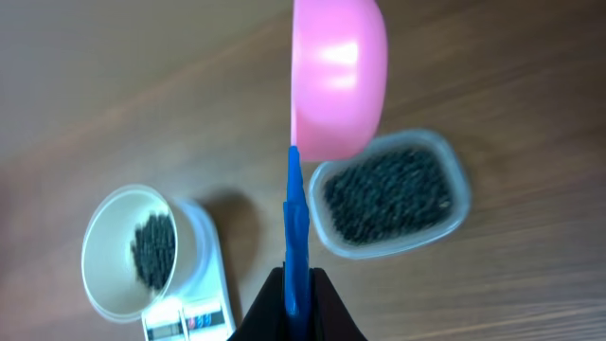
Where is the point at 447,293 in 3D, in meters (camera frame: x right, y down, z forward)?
(0.170, 0.142, 0.351)

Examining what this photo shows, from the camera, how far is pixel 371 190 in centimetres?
36.7

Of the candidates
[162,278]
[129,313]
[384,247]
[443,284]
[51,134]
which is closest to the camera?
[384,247]

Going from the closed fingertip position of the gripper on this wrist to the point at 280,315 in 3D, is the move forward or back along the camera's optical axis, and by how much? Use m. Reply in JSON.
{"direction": "back", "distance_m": 0.029}

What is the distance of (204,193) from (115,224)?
0.134 metres

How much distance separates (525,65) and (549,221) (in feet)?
0.612

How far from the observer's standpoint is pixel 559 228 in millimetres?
326

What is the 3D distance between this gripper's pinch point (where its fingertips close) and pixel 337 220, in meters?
0.276

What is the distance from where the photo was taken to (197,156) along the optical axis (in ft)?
1.698

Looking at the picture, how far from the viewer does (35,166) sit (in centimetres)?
67.4

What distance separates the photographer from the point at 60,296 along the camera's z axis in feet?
1.864

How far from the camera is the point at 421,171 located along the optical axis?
0.341m

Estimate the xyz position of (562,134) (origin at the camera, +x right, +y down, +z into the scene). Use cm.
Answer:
(29.6, -3.9, 34.1)

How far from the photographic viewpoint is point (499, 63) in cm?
38.0

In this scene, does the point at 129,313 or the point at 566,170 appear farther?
the point at 129,313

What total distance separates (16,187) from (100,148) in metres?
0.264

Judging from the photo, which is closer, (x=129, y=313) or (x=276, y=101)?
(x=129, y=313)

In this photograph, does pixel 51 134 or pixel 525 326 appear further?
pixel 51 134

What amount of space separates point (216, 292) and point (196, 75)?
1.221ft

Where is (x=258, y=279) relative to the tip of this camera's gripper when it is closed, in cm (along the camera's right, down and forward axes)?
(-5.8, 12.1, 34.0)

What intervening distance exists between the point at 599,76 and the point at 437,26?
18.8cm

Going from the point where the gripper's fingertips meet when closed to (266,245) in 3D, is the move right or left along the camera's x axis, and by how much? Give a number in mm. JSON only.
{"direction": "left", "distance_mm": 48}

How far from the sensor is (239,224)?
464 mm

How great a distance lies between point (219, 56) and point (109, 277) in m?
0.394

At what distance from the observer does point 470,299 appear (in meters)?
0.341

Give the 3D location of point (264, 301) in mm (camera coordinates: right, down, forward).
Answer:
(-8, 30, 69)

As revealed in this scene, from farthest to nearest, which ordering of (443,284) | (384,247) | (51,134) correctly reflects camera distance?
(51,134) > (443,284) > (384,247)
